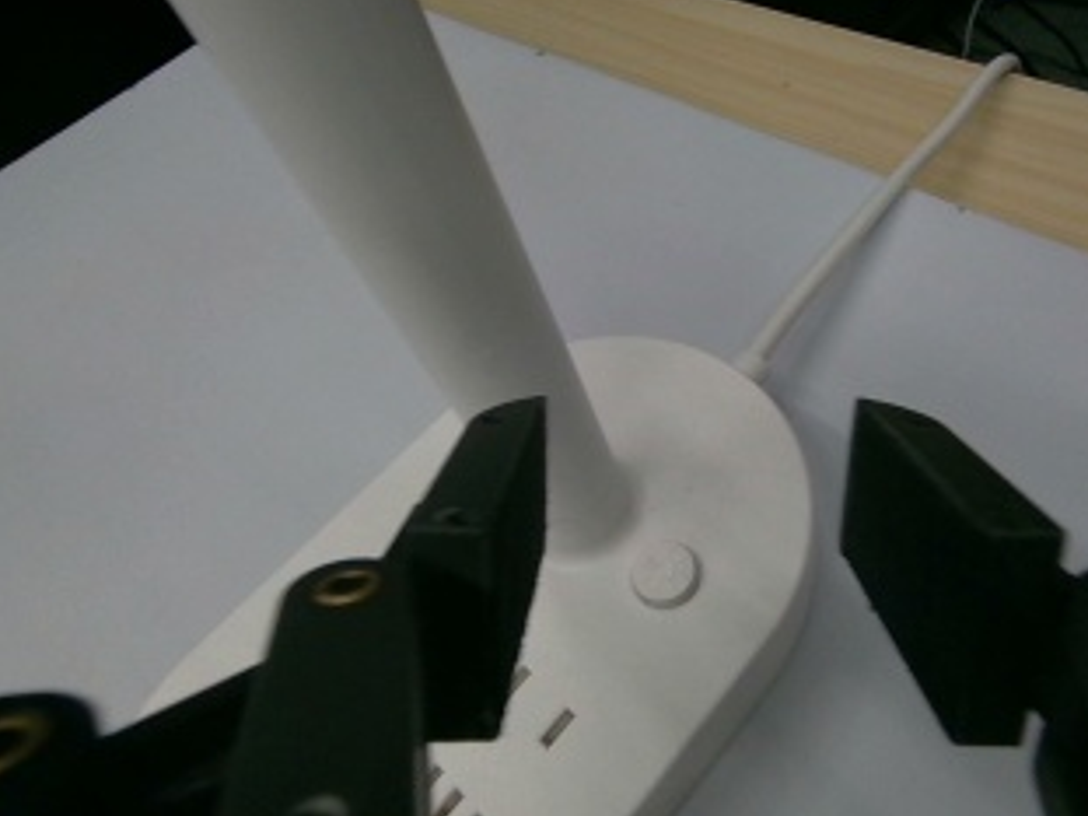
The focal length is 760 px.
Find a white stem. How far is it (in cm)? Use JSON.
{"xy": [407, 225], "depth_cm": 9.3}
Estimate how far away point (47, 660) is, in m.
0.215
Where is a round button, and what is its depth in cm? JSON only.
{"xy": [662, 572], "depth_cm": 15.6}
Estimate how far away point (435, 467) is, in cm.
18.6
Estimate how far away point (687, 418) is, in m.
0.178
